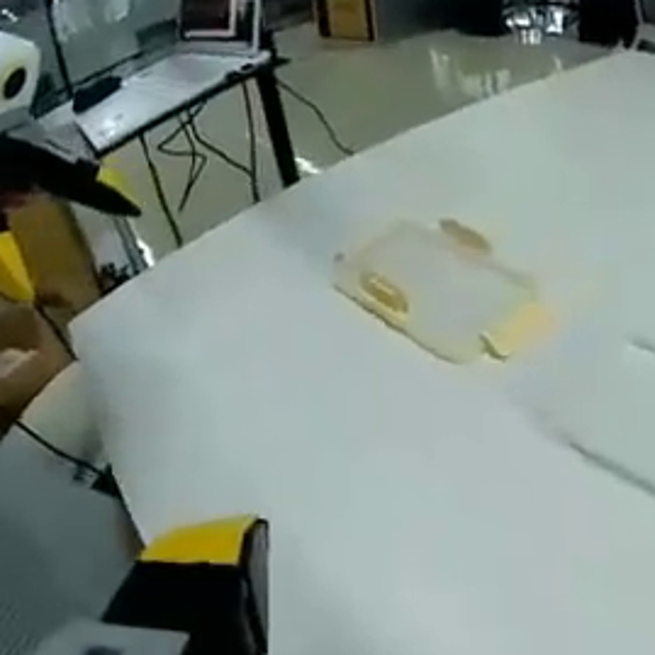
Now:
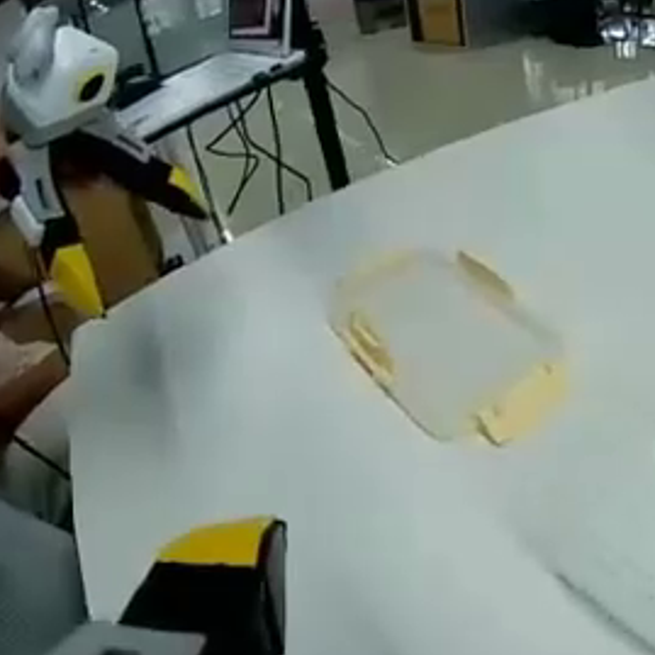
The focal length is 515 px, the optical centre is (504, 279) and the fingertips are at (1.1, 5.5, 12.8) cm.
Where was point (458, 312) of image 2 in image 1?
[451, 266]
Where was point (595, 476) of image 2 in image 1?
[585, 375]
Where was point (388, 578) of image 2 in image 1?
[434, 470]
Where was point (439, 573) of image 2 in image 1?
[477, 459]
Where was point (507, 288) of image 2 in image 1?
[486, 245]
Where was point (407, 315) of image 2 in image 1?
[407, 272]
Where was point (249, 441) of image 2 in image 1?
[286, 387]
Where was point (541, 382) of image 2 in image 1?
[530, 311]
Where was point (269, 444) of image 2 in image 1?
[305, 386]
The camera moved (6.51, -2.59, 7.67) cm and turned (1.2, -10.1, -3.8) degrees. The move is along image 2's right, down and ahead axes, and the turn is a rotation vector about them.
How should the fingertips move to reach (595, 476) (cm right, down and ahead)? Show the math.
Same point in image 1: (585, 375)
Lens distortion: significant, but it mostly cancels in the depth
Corrected for the turn = (585, 375) rotated by (-1.2, 10.1, 3.8) degrees = (675, 399)
Shift in x = 675 - 595 = 80 px
Pixels from centre = 675 - 504 = 171 px
Depth = (focal length * move right - pixels from centre * move ahead) / shift = (515 * 6.51 - 171 * 7.67) / 80 = (3352.65 - 1311.57) / 80 = 2041.08 / 80 = 25.5 cm
Right of the camera ~ 4.8 cm
Down from the camera ~ 10.4 cm
From the fingertips = (right, down, depth) - fingertips = (4.8, 10.4, 25.5) - (1.1, 5.5, 12.8) = (3.7, 4.9, 12.7) cm
Would closing now pinch that exact spot? no
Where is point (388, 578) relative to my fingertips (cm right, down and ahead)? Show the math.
Same point in image 1: (434, 470)
Lens distortion: too large to triangulate
Depth ~ 21.8 cm
Right of the camera ~ -5.7 cm
Down from the camera ~ 14.7 cm
From the fingertips = (right, down, depth) - fingertips = (-5.7, 14.7, 21.8) - (1.1, 5.5, 12.8) = (-6.8, 9.2, 9.0) cm
Would closing now pinch that exact spot? no
